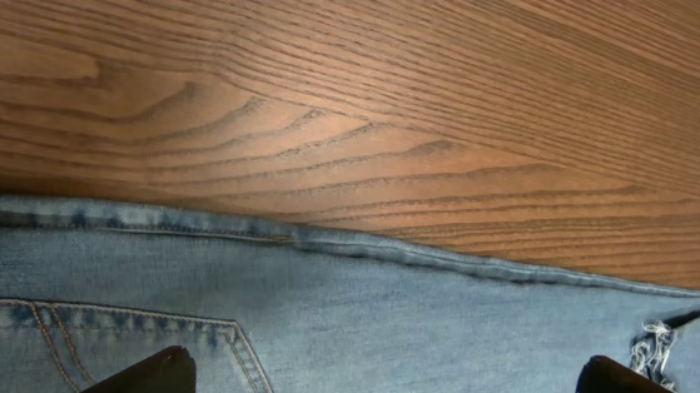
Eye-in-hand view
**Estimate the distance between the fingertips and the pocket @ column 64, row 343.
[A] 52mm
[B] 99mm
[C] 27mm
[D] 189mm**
[D]

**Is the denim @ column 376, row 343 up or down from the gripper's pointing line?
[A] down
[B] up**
[A]

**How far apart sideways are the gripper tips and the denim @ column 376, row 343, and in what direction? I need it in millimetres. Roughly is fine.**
8mm left

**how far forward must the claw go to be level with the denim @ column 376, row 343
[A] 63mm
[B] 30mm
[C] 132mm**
[C]

